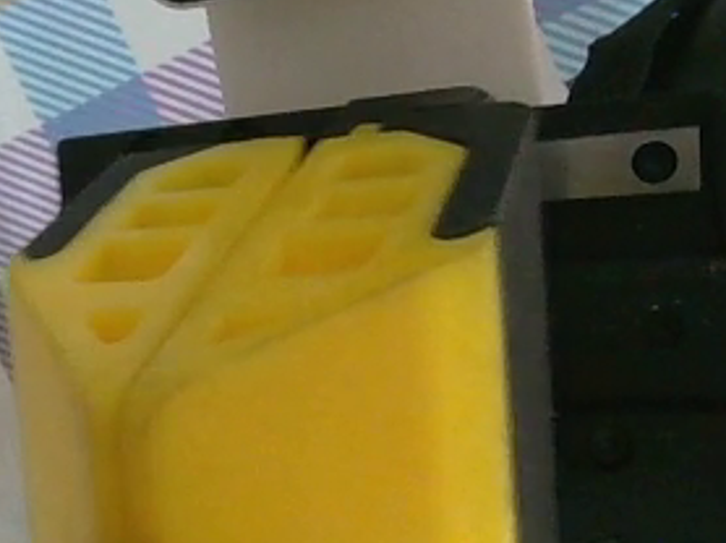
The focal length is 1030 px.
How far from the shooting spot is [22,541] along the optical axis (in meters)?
0.641

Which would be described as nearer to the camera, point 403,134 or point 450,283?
point 450,283

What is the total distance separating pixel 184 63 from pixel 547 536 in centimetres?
66.3

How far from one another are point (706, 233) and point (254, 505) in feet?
0.292

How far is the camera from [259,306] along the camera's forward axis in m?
0.085

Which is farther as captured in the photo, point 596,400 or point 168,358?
point 596,400

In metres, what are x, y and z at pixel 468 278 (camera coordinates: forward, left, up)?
(0.086, -0.008, -0.001)

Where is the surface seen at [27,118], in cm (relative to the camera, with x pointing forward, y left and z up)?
(74.5, 25.1, 11.5)

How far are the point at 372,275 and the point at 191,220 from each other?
3.1cm

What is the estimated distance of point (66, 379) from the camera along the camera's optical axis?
0.080 m

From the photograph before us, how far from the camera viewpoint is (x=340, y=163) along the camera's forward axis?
0.390 ft

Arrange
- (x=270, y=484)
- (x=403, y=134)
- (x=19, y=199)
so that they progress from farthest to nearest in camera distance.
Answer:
(x=19, y=199)
(x=403, y=134)
(x=270, y=484)

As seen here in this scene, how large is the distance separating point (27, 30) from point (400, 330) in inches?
28.33

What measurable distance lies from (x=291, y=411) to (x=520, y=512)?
0.080ft

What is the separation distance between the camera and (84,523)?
0.251 ft

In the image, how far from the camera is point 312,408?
0.079 meters

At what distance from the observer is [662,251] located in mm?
144

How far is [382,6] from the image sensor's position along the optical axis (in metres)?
0.163

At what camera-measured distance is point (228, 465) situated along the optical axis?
0.249ft

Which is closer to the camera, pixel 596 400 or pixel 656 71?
pixel 596 400

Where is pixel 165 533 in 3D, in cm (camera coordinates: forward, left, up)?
(7.4, 1.5, -1.9)

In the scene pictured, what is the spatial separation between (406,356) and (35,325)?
33 millimetres

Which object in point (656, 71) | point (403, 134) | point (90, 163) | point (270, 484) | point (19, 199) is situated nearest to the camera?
point (270, 484)
